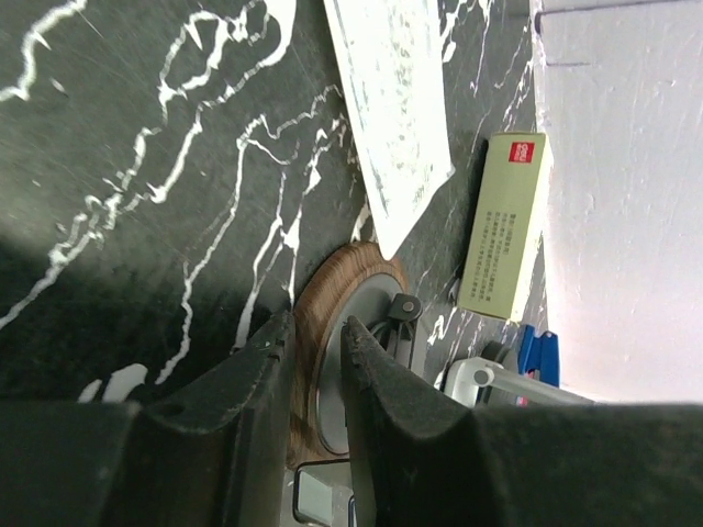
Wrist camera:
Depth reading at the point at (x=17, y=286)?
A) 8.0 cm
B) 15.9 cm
A

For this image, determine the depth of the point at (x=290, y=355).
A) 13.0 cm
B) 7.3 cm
A

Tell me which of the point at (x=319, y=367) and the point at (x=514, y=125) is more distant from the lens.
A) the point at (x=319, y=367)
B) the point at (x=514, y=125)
B

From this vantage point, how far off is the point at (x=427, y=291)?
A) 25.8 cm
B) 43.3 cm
A

